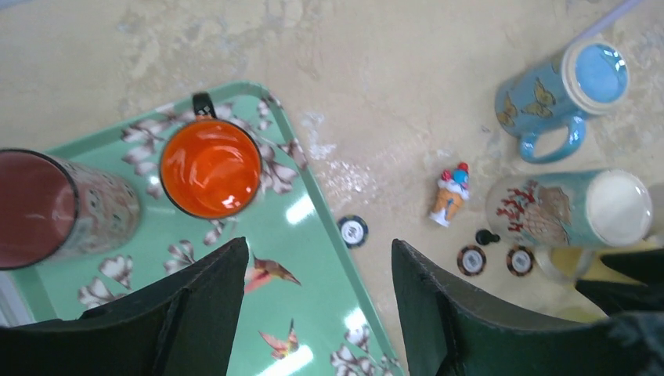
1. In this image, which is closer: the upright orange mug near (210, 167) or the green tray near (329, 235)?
upright orange mug
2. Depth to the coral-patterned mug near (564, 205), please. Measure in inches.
12.6
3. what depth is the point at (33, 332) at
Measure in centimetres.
4.2
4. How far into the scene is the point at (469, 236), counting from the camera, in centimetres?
42.8
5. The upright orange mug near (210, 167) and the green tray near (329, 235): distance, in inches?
5.9
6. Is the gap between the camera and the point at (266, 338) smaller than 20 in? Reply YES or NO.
YES
